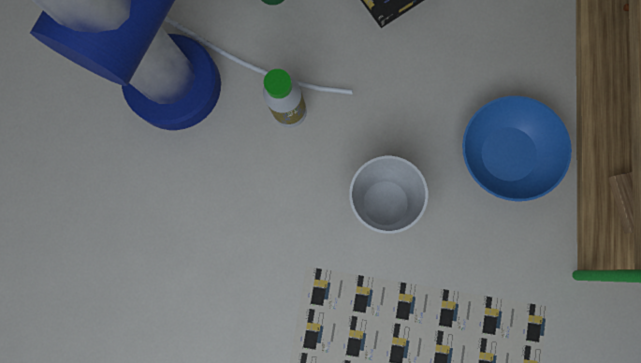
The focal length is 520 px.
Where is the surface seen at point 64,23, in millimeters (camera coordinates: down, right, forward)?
(-131, -213, 454)

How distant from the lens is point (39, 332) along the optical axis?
2.152ft

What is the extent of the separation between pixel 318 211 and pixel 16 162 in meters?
0.40

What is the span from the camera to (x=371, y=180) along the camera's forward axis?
2.075 feet

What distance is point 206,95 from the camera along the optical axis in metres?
0.66

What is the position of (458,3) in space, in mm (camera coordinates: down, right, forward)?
(-235, 184, 689)

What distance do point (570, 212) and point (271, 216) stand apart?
1.217 ft

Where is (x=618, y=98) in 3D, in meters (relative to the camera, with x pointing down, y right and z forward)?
(-0.103, 0.370, 0.634)

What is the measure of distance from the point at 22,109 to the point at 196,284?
327mm

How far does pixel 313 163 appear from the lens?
66.6cm

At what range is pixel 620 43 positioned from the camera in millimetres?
646

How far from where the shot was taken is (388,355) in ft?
2.03

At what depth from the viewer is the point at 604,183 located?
617 mm

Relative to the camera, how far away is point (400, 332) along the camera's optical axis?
2.040 ft

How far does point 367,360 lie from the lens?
61.9 cm
